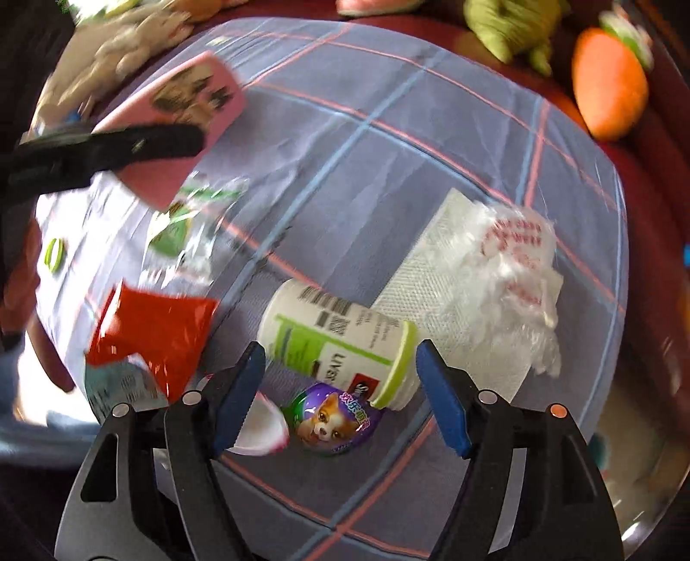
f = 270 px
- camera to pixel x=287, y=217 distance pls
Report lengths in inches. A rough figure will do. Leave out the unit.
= 8
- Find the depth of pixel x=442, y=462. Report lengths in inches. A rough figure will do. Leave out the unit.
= 6
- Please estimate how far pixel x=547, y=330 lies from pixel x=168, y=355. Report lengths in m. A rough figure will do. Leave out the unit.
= 0.27
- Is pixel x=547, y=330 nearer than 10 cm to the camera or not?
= No
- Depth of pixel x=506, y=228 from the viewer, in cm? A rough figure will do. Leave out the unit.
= 16
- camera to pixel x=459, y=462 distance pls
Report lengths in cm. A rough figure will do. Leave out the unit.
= 15
